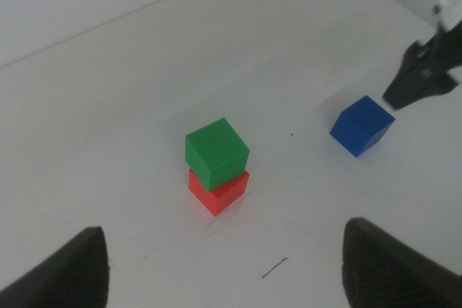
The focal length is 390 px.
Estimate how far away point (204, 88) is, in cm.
59.7
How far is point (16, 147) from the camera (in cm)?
52.4
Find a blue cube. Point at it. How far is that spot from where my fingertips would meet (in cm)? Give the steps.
Where the fingertips would meet: at (232, 249), depth ≈ 11.9 cm
Blue cube: at (364, 121), depth ≈ 48.2 cm
Ahead = object depth - fingertip depth = 48.2 - 11.9 = 36.3 cm
Right of the fingertips ≈ 17.6 cm
Down from the fingertips ≈ -7.2 cm
Total distance = √(ahead² + right² + down²) = √(36.3² + 17.6² + (-7.2)²) = 41.0 cm
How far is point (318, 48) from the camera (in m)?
0.651
